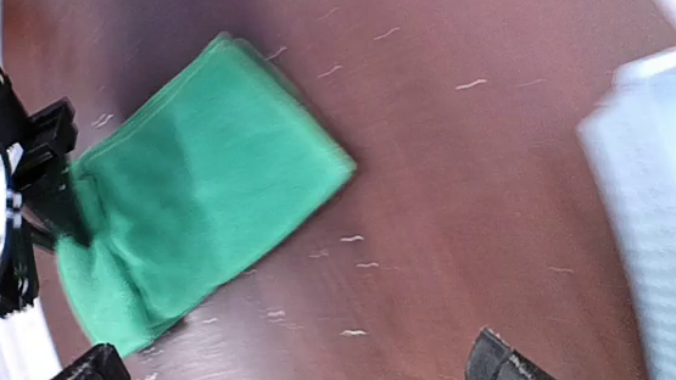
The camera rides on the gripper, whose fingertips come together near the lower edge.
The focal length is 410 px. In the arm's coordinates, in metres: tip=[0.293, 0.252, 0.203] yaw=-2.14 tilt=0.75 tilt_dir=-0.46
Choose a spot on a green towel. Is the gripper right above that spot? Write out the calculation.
Green towel: at (222, 163)
Going straight down, the gripper lands at: (326, 317)
Error right in the image ≈ -0.079 m
Error up in the image ≈ 0.117 m
Image right, in the arm's axes = (cos(yaw), sin(yaw)) = (cos(-2.14), sin(-2.14)) = (-0.539, -0.842)
Image up, in the arm's axes = (-sin(yaw), cos(yaw)) = (0.842, -0.539)
Move = error right · image right + error up · image up = -0.079 · (-0.539, -0.842) + 0.117 · (0.842, -0.539) = (0.141, 0.003) m
Target = tip + move = (0.293, 0.252) + (0.141, 0.003) = (0.434, 0.255) m
Length of the move = √(0.141² + 0.003²) = 0.141 m
Lined up (within 0.02 m)? 0.141 ≥ 0.02, so no
